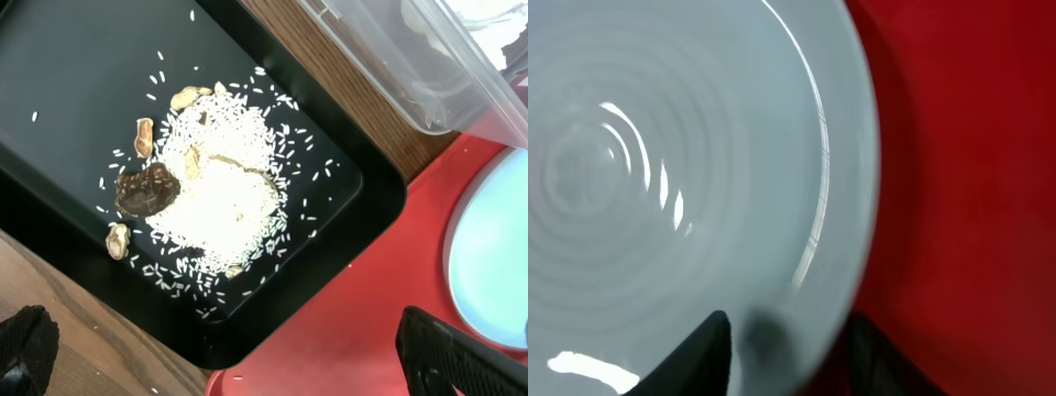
### Is the gap between the fingertips and the black tray located at <40, 99> smaller than 10 cm? Answer yes or no.
No.

